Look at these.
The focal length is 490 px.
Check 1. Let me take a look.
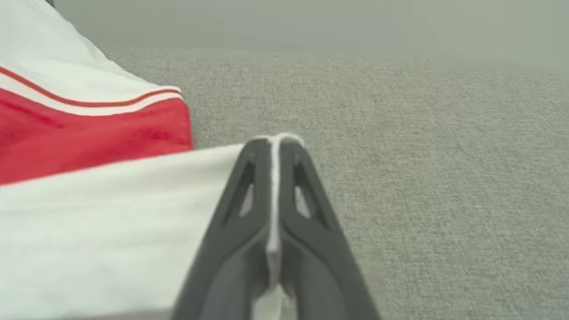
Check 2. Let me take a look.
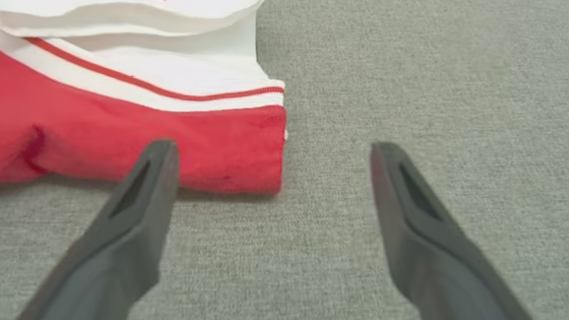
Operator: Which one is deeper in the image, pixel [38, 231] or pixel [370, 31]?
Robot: The more distant is pixel [370, 31].
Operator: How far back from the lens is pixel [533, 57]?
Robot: The camera is 0.28 meters from pixel [533, 57].
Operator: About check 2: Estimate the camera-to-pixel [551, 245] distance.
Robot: Around 0.19 meters.
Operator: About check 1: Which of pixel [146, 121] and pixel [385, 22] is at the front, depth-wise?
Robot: The closer one is pixel [146, 121].
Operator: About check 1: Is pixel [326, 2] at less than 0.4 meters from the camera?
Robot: no
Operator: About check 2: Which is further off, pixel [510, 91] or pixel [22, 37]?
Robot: It would be pixel [510, 91].
